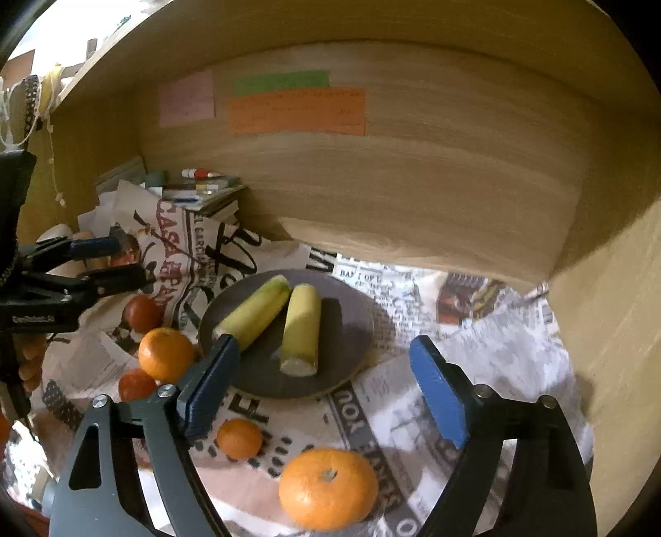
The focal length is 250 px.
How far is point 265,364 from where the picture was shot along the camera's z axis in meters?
0.237

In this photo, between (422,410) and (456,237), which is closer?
(422,410)

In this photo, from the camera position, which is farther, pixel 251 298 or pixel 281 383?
pixel 251 298

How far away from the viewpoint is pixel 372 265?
366 mm

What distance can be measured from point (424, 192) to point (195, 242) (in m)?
0.306

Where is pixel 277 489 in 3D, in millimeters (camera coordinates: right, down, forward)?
(-36, 163, 139)

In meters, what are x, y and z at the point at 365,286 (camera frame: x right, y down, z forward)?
(0.060, 0.018, 0.364)

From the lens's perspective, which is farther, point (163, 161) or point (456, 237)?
point (163, 161)

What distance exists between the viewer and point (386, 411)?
7.99 inches

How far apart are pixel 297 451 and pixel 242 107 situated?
41.7 cm

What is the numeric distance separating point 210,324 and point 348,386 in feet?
0.530

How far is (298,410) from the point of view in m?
0.203

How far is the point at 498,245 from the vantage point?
0.943ft

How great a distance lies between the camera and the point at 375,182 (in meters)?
0.308

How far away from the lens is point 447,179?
10.68 inches

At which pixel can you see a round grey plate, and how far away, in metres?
(351, 326), 0.272 metres

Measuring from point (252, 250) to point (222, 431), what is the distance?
255 mm

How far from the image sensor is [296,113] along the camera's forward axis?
0.937 feet
